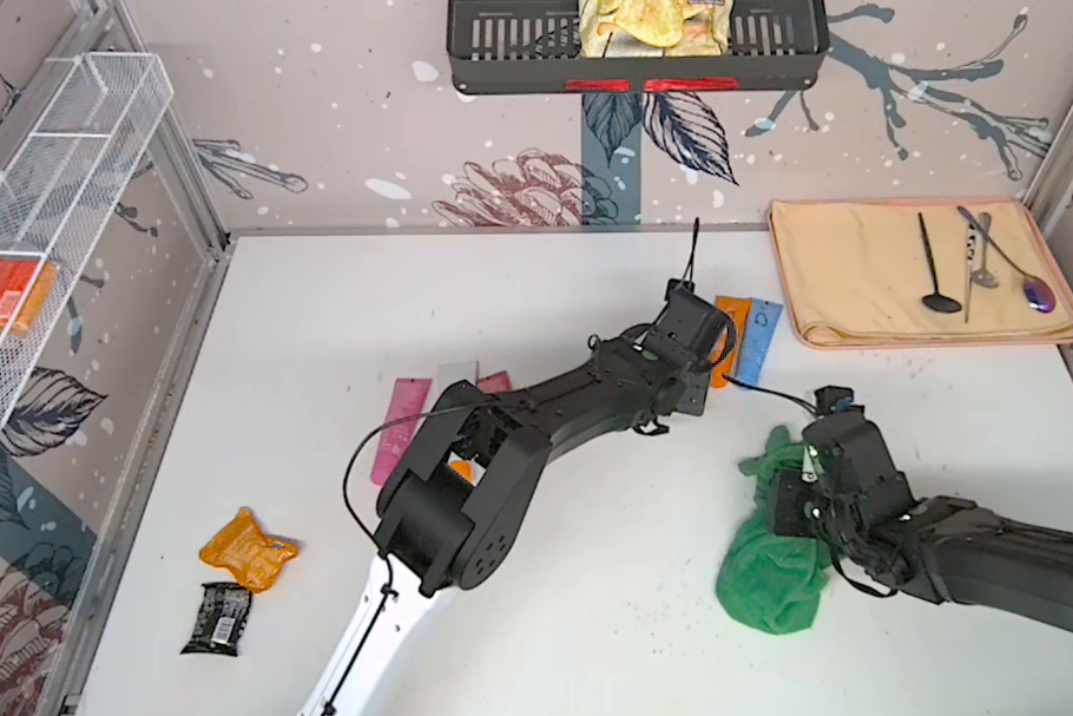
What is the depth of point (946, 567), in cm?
63.4
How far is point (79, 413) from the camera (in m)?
0.97
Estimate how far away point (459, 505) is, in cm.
61.8
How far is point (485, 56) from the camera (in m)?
0.95
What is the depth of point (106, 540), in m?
0.99
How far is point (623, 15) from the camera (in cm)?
88.3
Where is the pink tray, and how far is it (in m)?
(942, 271), 1.175 m
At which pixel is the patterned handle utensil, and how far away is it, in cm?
(973, 229), 122.4 cm
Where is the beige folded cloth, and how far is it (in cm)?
(854, 271), 118.3 cm
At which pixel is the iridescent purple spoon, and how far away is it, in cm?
(1040, 297), 114.2 cm
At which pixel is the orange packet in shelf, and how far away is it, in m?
(8, 300), 0.724 m
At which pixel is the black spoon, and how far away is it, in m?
(940, 302), 1.135 m
